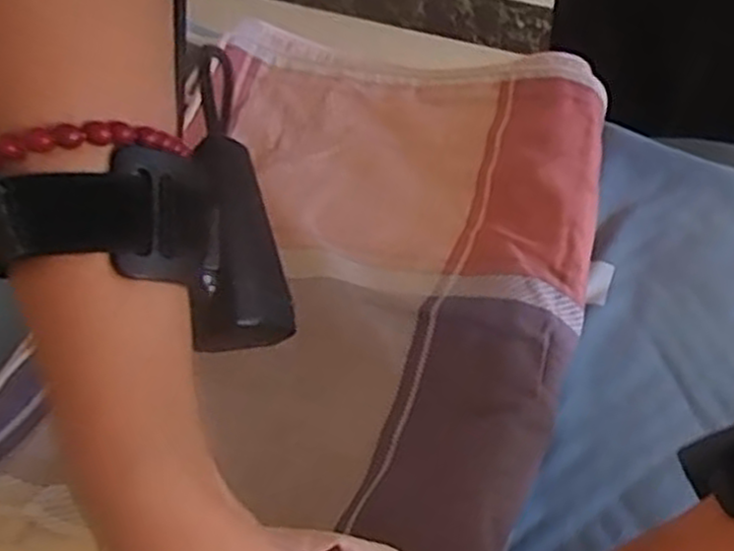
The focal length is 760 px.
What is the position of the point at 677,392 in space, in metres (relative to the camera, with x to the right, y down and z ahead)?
(0.163, 0.061, 0.378)

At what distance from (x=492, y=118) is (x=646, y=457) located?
22.1cm

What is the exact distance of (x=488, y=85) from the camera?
0.475 meters

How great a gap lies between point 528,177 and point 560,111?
0.048 metres

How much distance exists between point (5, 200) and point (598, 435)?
0.276 metres

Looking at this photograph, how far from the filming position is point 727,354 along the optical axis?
1.274ft

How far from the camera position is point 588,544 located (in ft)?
1.098

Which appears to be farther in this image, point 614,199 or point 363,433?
point 614,199

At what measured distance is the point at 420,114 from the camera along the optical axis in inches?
19.09

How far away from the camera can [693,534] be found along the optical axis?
0.782ft

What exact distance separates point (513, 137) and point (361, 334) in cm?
15.3

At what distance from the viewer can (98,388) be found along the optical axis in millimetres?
210

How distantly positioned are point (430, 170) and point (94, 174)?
0.266 meters

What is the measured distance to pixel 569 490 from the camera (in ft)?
1.151

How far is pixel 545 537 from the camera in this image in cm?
34.0

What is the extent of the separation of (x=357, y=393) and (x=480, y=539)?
4.05 inches

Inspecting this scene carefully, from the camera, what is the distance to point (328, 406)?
371 mm

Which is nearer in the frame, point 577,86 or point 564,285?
point 564,285

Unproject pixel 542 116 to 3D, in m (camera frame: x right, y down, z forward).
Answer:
(0.103, -0.091, 0.445)

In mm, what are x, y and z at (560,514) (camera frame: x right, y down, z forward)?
(92, 113, 345)

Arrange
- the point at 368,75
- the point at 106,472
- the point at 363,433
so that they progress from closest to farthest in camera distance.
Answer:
the point at 106,472, the point at 363,433, the point at 368,75

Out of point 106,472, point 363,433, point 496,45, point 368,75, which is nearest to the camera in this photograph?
point 106,472

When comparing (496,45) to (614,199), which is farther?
(496,45)
